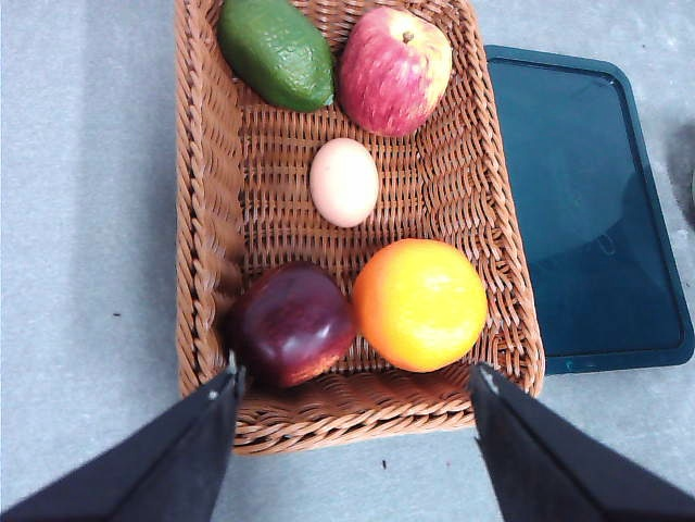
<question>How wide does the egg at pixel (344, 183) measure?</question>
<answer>~4.3cm</answer>
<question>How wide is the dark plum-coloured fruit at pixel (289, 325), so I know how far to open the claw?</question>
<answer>~6.2cm</answer>
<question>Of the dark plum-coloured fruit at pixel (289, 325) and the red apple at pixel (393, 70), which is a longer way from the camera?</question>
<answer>the red apple</answer>
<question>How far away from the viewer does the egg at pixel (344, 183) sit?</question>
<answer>~29.9cm</answer>
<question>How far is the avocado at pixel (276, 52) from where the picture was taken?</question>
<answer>~29.6cm</answer>
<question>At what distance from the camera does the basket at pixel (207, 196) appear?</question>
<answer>~25.9cm</answer>
